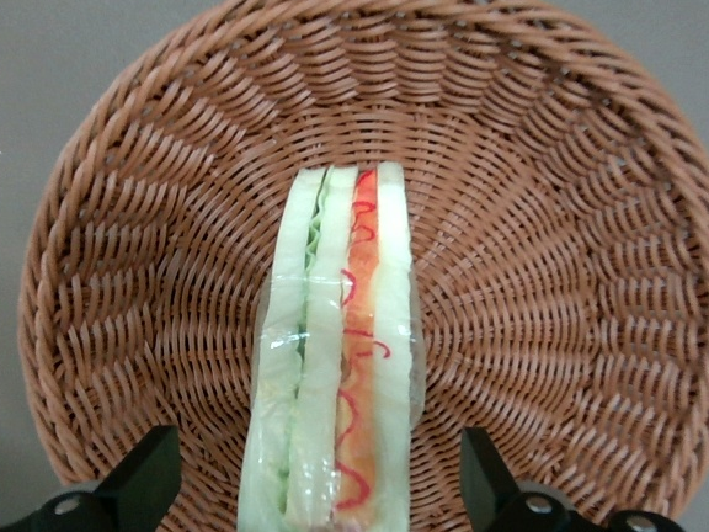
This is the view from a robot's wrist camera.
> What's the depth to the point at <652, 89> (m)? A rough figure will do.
Approximately 0.18 m.
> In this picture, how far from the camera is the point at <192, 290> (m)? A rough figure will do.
Approximately 0.23 m.
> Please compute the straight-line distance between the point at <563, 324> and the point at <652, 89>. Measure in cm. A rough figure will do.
Approximately 11 cm.
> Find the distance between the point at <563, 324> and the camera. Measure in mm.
Approximately 235 mm.
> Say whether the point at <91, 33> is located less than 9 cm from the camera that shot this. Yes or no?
No.
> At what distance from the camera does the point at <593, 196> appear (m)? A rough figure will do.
Approximately 0.21 m.
